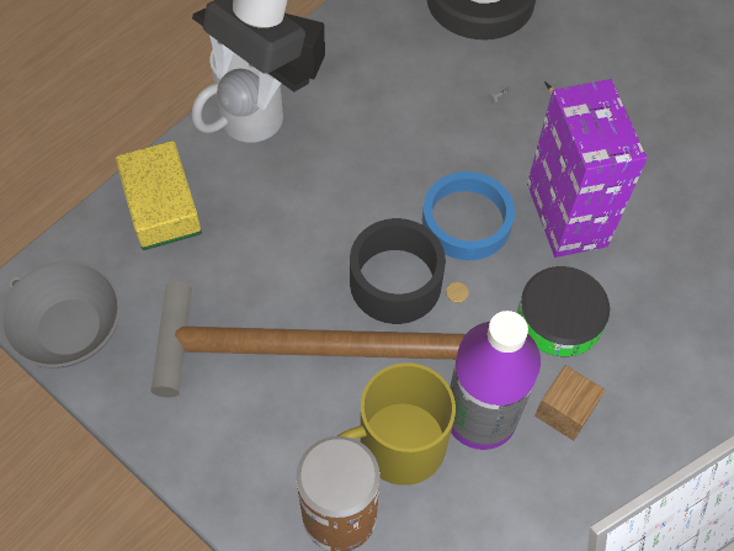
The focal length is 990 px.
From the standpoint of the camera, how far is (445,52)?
1.148m

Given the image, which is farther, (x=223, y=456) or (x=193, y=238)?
(x=193, y=238)

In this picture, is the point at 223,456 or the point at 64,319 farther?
the point at 64,319

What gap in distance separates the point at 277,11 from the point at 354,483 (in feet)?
1.212

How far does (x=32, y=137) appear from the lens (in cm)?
224.6

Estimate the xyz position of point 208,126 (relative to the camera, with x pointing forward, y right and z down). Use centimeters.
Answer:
(105.1, -16.7, -15.8)

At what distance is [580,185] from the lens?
0.902 m

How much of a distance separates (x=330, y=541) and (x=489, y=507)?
15.2 centimetres

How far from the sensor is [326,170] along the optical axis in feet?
3.498

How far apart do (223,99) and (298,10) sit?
1.694m

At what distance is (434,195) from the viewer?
1024 millimetres

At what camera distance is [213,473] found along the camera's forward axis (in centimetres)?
90.4

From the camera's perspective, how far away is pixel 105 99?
2.301 m

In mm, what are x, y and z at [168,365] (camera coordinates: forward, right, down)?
(926, -186, 84)

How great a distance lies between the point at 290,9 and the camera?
8.011ft

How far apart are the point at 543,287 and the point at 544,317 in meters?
0.032

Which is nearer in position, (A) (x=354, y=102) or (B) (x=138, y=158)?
(B) (x=138, y=158)
